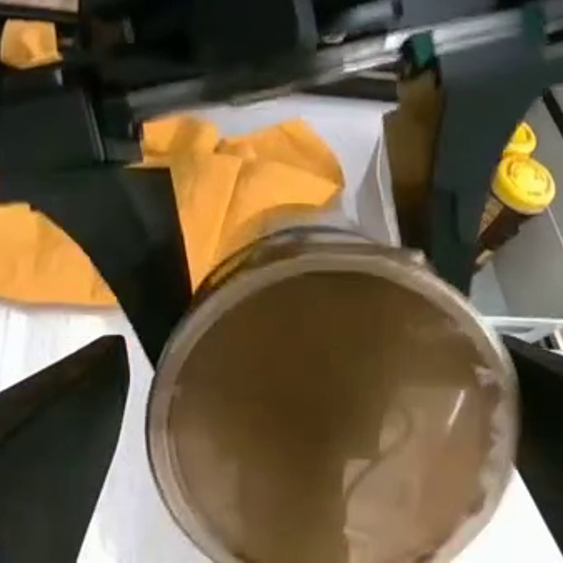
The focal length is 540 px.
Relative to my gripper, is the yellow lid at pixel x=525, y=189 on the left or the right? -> I'm going with right.
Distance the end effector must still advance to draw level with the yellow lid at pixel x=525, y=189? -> I'd say 316 millimetres.
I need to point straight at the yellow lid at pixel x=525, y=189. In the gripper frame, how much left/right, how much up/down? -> Go 194 millimetres to the right and 35 millimetres down.
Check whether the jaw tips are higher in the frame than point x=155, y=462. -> Yes.
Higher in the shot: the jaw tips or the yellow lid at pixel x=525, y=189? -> In the shot, the yellow lid at pixel x=525, y=189 appears higher than the jaw tips.
